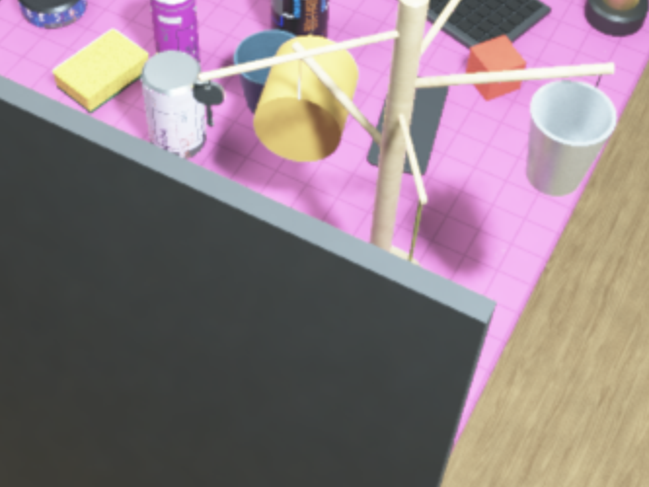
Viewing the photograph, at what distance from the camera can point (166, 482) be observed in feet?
4.556

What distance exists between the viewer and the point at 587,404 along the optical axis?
1.996 m

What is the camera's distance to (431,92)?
1395 mm

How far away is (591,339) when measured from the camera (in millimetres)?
2069

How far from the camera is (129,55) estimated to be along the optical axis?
1.379m

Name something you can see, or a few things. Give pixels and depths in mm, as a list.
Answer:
- cup (572, 121): 948 mm

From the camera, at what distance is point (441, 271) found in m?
1.258

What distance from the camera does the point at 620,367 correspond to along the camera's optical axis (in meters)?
2.040

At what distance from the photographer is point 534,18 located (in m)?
1.466

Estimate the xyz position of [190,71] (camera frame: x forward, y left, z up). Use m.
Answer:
(1.247, 0.147, 0.189)
